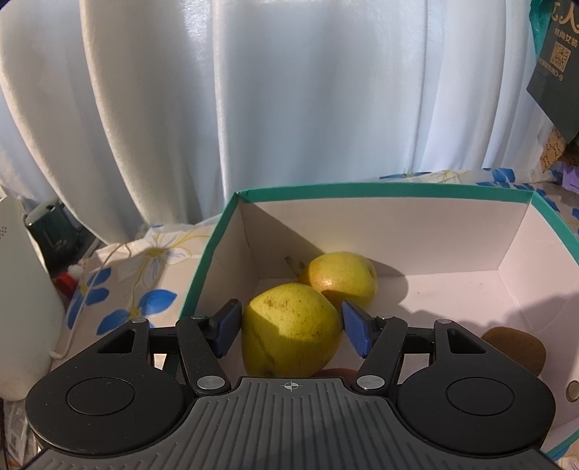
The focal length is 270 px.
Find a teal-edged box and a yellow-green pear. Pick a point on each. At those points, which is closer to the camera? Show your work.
Teal-edged box: pixel (483, 258), depth: about 23.7 cm
Yellow-green pear: pixel (342, 276), depth: about 20.5 cm
Comparison: 20.5 < 23.7
Answer: yellow-green pear
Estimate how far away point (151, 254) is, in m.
0.326
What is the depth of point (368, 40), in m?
0.280
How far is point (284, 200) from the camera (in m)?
0.212
